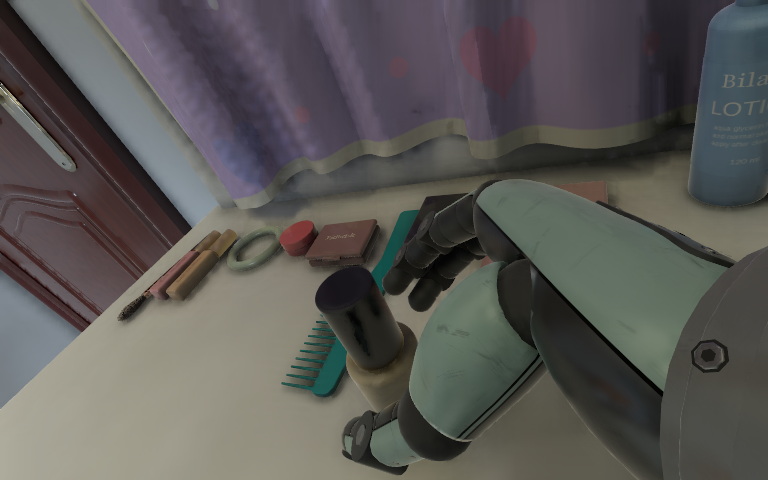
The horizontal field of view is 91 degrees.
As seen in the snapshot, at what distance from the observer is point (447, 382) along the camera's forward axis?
92mm

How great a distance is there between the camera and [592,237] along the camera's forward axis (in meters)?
0.075

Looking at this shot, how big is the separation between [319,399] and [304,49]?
0.989 feet

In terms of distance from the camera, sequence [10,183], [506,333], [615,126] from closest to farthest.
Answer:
[506,333], [615,126], [10,183]

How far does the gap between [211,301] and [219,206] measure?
0.248m

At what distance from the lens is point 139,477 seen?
0.820 feet

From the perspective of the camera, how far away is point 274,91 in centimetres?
36.9

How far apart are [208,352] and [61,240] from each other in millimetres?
950

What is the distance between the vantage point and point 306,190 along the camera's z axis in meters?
0.490

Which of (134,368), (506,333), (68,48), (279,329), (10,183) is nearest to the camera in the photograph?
(506,333)

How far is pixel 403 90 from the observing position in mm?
346

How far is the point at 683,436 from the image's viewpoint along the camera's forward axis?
0.147 feet

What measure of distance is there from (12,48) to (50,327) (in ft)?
4.139

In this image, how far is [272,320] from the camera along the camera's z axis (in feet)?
1.074

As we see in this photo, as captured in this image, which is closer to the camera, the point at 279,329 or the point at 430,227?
the point at 430,227

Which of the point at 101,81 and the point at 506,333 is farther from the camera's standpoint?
the point at 101,81

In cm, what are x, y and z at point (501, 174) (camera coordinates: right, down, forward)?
(11.8, -6.6, 37.8)

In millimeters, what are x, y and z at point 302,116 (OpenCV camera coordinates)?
(-81, -122, 374)

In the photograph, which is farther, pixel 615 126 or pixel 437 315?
pixel 615 126

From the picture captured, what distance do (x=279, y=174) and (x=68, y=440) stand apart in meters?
0.311

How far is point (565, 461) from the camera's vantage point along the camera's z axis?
0.570 ft

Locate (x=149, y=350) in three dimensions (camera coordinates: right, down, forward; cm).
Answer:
(-22.2, 10.5, 35.7)

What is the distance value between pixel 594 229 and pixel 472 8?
231mm
